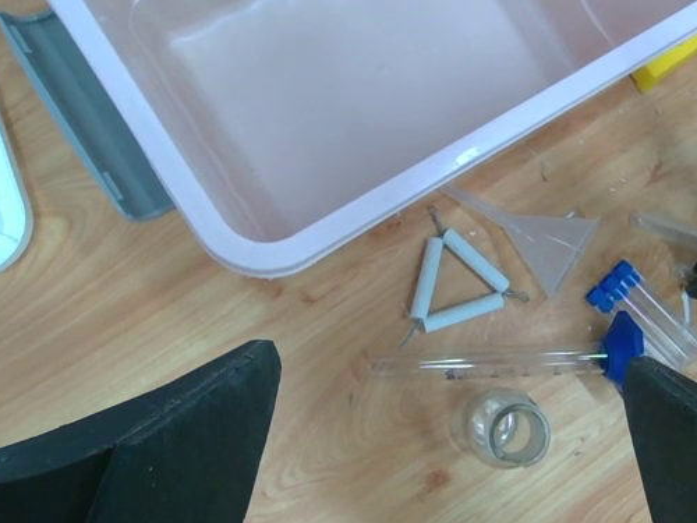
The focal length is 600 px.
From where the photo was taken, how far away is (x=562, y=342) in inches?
15.24

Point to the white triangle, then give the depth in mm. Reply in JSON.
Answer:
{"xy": [456, 279], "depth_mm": 393}

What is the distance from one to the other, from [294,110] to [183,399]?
322mm

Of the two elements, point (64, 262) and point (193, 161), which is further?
point (64, 262)

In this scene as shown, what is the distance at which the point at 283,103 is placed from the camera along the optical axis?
40.8 centimetres

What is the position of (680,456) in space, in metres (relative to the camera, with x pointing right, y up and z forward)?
(0.061, -0.036, 0.100)

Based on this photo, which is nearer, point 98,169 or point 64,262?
point 98,169

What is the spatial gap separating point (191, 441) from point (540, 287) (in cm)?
32.6

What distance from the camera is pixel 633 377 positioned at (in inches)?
5.10

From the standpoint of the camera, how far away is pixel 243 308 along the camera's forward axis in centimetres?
39.3

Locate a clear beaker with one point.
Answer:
(505, 430)

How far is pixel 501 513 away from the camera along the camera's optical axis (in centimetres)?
37.2

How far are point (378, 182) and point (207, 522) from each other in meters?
0.306

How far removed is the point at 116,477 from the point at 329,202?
320 millimetres

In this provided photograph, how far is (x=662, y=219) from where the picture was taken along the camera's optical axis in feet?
1.307

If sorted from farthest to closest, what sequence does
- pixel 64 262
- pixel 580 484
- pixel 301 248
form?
pixel 64 262
pixel 580 484
pixel 301 248

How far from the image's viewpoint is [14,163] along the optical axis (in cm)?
40.4

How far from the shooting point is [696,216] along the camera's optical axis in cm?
39.9

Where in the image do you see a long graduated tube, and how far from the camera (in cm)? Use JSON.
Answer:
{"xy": [491, 359], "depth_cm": 38.5}

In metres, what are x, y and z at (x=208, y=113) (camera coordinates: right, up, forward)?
(-0.086, 0.093, 0.404)

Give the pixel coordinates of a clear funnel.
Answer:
(540, 240)
